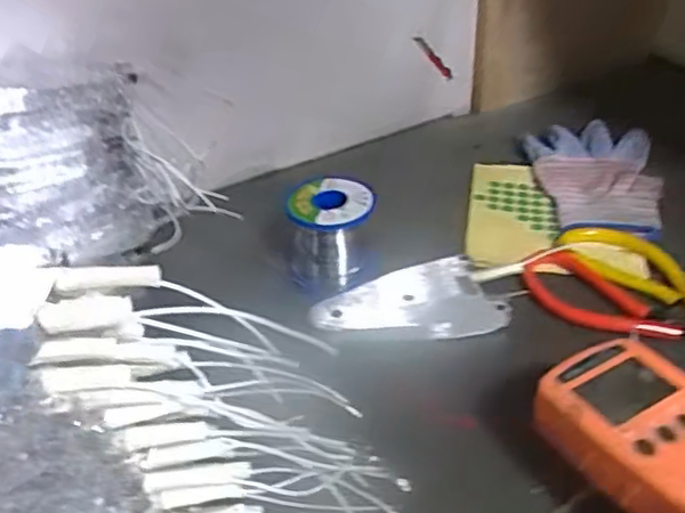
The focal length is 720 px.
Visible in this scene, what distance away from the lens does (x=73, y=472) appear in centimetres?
28.5

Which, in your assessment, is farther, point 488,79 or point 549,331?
point 488,79

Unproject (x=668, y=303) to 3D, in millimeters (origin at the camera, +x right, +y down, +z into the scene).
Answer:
(224, 33, 495)

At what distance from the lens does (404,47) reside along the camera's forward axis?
68.3 cm

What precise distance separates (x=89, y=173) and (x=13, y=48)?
0.107 metres

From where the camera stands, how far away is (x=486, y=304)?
19.16 inches

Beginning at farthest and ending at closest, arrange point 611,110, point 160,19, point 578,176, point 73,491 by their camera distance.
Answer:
point 611,110 → point 578,176 → point 160,19 → point 73,491

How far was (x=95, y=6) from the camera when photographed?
52.5 cm

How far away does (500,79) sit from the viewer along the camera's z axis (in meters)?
0.759

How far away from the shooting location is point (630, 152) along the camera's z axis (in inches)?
25.59

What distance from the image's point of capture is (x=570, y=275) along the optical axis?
52.4 cm

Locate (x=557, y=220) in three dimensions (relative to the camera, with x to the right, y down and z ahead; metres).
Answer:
(0.174, -0.029, 0.582)

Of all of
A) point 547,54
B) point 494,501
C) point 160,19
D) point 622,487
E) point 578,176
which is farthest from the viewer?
point 547,54

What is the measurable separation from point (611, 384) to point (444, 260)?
0.190 meters

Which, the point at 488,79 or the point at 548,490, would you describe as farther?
the point at 488,79

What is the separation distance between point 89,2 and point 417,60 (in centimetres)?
31.3

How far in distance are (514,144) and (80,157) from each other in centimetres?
41.0

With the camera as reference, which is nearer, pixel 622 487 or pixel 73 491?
pixel 73 491

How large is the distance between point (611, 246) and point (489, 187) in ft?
0.405

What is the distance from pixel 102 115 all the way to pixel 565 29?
440mm

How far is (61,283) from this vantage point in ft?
0.935

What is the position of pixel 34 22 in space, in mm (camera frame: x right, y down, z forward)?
(-212, -162, 497)

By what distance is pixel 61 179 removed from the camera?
47.9 centimetres
